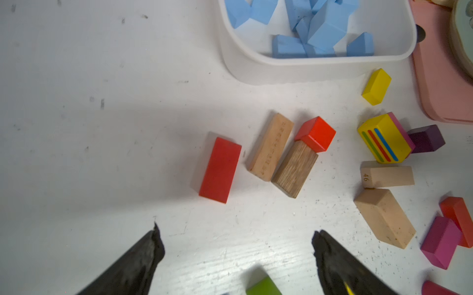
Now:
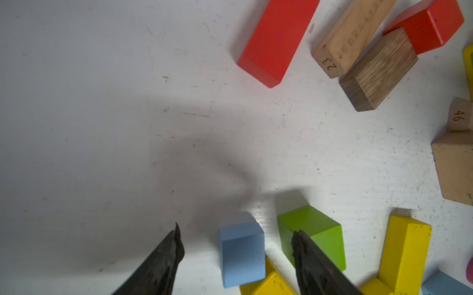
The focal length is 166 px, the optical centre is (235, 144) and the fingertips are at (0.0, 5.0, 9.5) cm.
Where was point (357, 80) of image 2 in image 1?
[278, 183]
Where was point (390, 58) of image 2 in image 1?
[297, 162]
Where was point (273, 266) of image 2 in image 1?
out of view
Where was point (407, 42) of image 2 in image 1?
[307, 148]
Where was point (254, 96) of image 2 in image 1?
[213, 210]
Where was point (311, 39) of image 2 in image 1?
[245, 160]
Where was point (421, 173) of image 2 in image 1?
[353, 225]
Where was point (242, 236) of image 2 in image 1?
out of view
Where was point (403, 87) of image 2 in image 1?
[319, 168]
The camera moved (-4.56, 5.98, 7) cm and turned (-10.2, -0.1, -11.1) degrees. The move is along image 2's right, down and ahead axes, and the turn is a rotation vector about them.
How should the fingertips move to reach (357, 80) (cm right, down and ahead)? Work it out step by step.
Match in image 1: (278, 183)
Lens distortion: small
Without the rotation = (278, 183) rotated by (10.2, 0.1, 11.1) degrees = (272, 160)
Parallax in x = 272 − 357 = -85 px
Pixels from centre = 272 − 235 = 37 px
Depth = (focal length × move right − pixels from centre × move ahead) ÷ parallax = (166 × (-4.56) − 37 × 7) ÷ (-85) = (-756.96 − 259) ÷ (-85) = -1015.96 ÷ (-85) = 12.0 cm
Right of the camera ≈ 8.8 cm
Down from the camera ≈ -4.3 cm
Offset = (right, down, depth) − fingertips = (8.8, -4.3, 12.0) − (0.0, 5.0, 9.5) = (8.8, -9.3, 2.5) cm
If I closed now, would that point be between the fingertips? no
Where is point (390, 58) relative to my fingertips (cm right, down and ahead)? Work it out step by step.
Match in image 1: (297, 162)
Lens distortion: small
Without the rotation = (297, 162) rotated by (10.2, 0.1, 11.1) degrees = (295, 144)
Parallax in x = 295 − 390 = -95 px
Pixels from centre = 295 − 235 = 60 px
Depth = (focal length × move right − pixels from centre × move ahead) ÷ parallax = (166 × (-4.56) − 60 × 7) ÷ (-95) = (-756.96 − 420) ÷ (-95) = -1176.96 ÷ (-95) = 12.4 cm
Right of the camera ≈ 11.6 cm
Down from the camera ≈ -6.0 cm
Offset = (right, down, depth) − fingertips = (11.6, -6.0, 12.4) − (0.0, 5.0, 9.5) = (11.6, -11.0, 2.9) cm
If I closed now, would that point be between the fingertips? no
